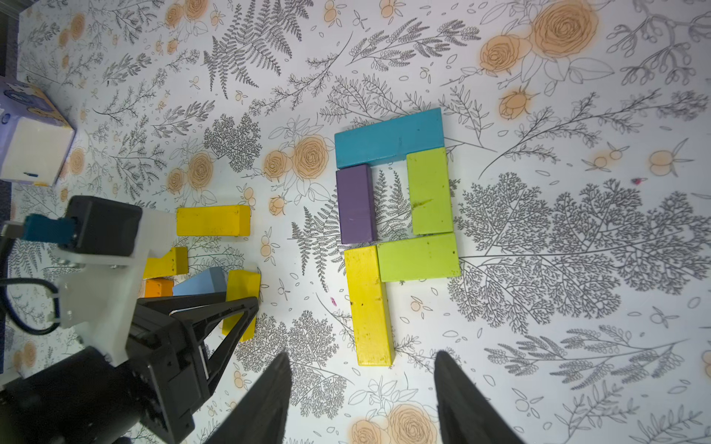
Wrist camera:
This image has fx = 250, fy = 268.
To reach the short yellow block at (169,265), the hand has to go left.
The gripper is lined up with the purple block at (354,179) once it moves 0.2 inches left and 1.0 inches up.
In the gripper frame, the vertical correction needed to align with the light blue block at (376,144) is 2.0 inches up.
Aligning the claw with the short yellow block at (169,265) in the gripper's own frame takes 8.5 inches left and 3.0 inches down.
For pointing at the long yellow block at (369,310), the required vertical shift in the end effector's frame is down.
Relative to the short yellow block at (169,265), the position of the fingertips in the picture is lower.
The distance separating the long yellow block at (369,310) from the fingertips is 4.3 inches.
